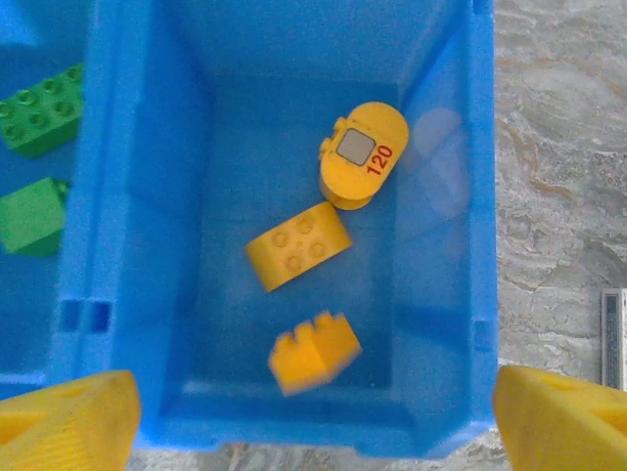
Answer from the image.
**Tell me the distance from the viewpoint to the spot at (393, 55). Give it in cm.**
~23.8 cm

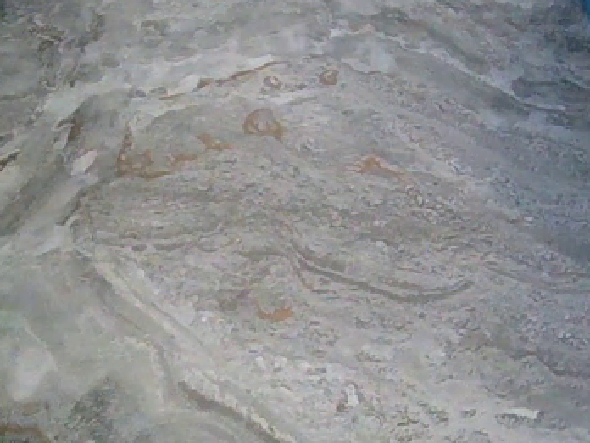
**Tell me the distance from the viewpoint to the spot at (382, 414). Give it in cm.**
~16.4 cm

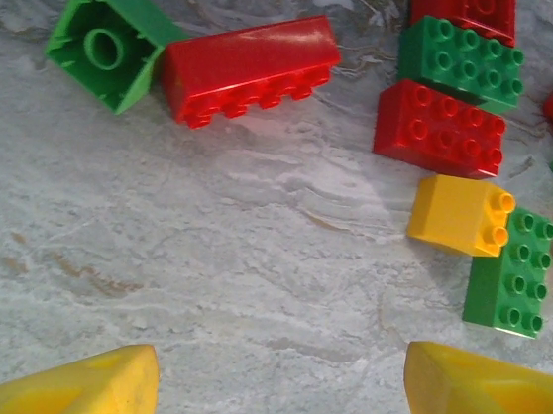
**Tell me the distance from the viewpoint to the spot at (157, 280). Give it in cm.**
~15.1 cm

